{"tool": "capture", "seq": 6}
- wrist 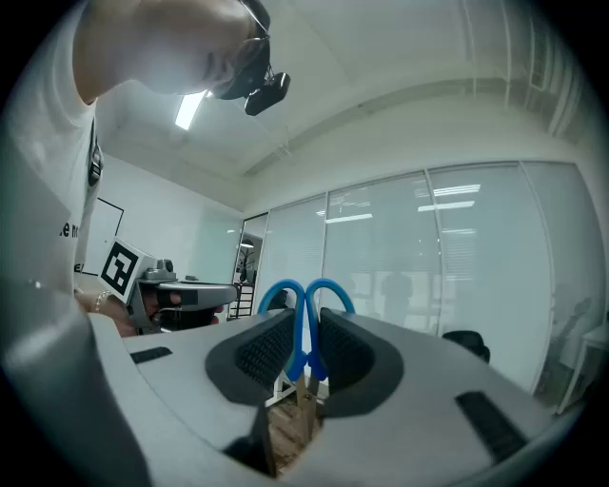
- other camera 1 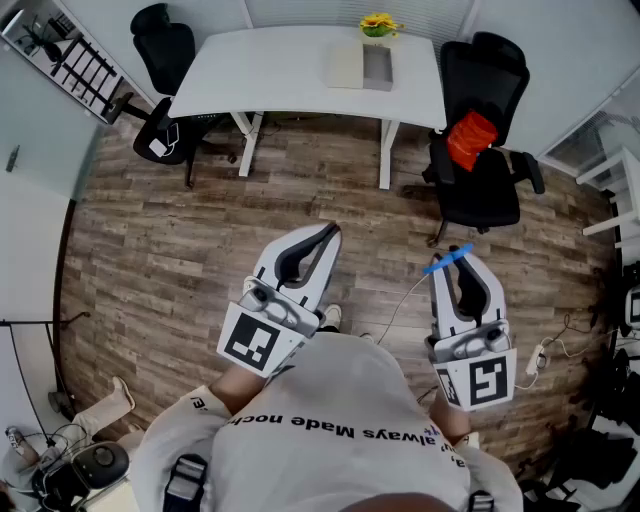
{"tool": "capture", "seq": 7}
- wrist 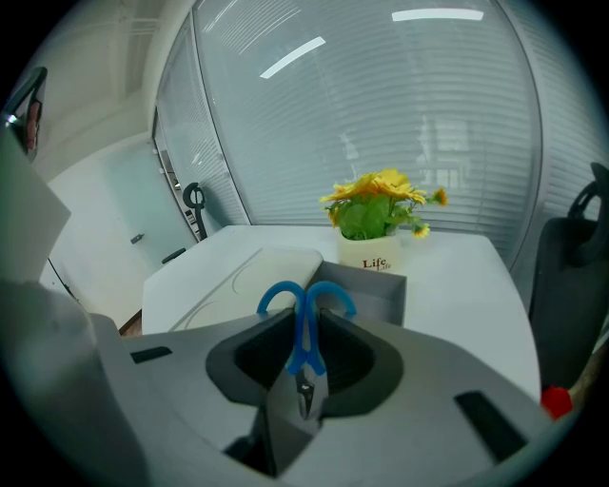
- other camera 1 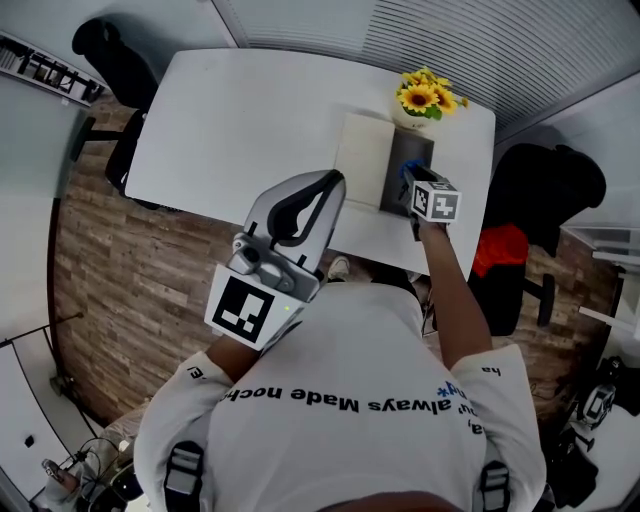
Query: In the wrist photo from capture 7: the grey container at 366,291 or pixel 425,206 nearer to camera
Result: grey container at 366,291
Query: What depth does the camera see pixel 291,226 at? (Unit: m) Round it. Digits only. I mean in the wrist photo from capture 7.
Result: 0.5
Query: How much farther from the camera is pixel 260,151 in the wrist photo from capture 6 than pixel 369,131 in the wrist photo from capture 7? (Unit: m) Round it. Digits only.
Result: 1.8
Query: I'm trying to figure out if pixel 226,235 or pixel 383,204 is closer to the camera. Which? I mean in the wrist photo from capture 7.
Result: pixel 383,204
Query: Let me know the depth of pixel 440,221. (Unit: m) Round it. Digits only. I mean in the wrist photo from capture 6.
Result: 0.9
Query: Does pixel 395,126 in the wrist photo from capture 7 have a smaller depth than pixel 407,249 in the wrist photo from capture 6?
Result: Yes
